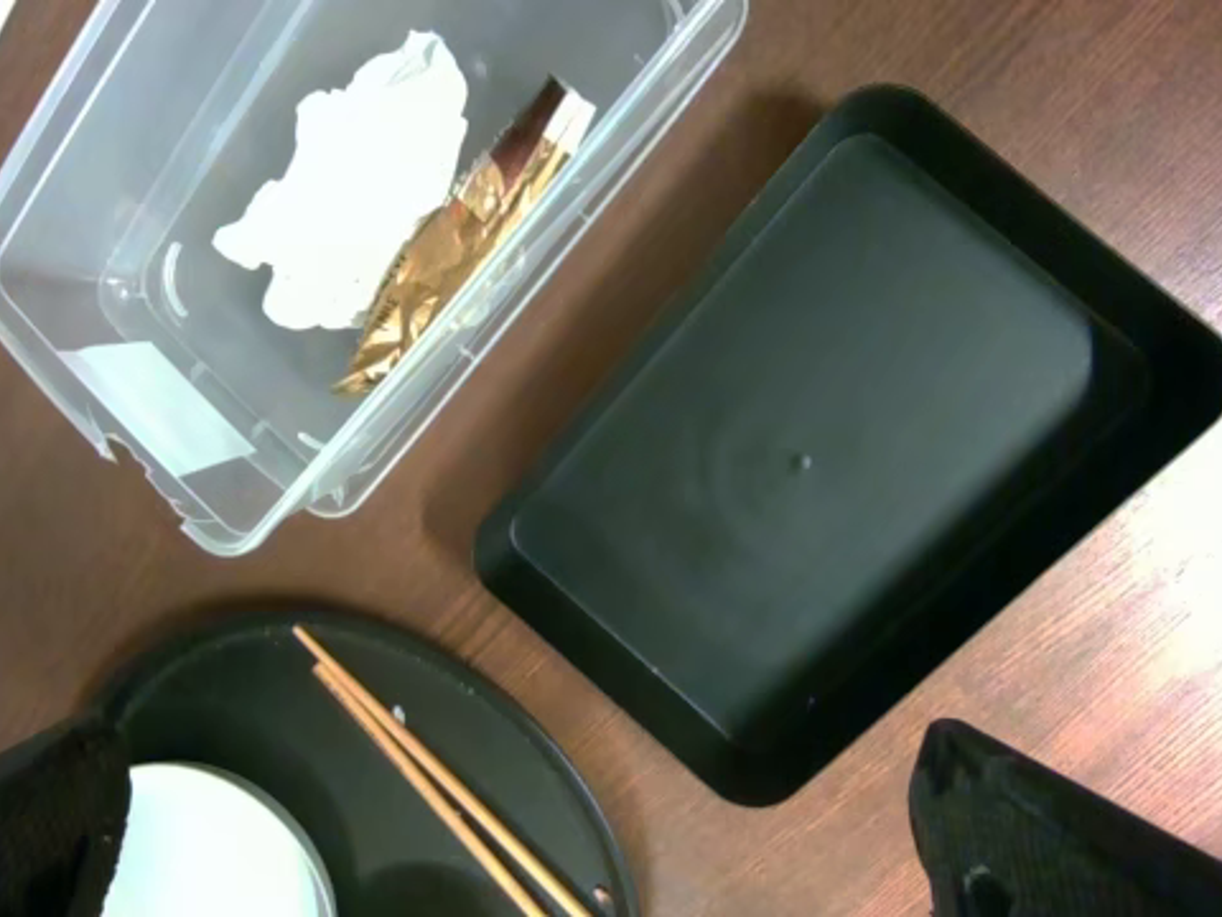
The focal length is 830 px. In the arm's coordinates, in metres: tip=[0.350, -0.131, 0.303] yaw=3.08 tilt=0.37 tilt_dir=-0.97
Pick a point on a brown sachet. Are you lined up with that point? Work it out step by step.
Brown sachet: pixel (462, 233)
Where the gripper would land: (673, 442)
Gap right in the image ≈ -0.094 m
Gap up in the image ≈ 0.096 m
Image right, in the arm's axes = (cos(yaw), sin(yaw)) = (cos(3.08), sin(3.08)) = (-0.998, 0.062)
Image up, in the arm's axes = (-sin(yaw), cos(yaw)) = (-0.062, -0.998)
Move = gap right · image right + gap up · image up = -0.094 · (-0.998, 0.062) + 0.096 · (-0.062, -0.998) = (0.088, -0.102) m
Goal = tip + move = (0.350, -0.131) + (0.088, -0.102) = (0.438, -0.233) m
Length of the move = √(0.088² + (-0.102)²) = 0.135 m
Lined up (within 0.02 m)? 0.135 ≥ 0.02, so no
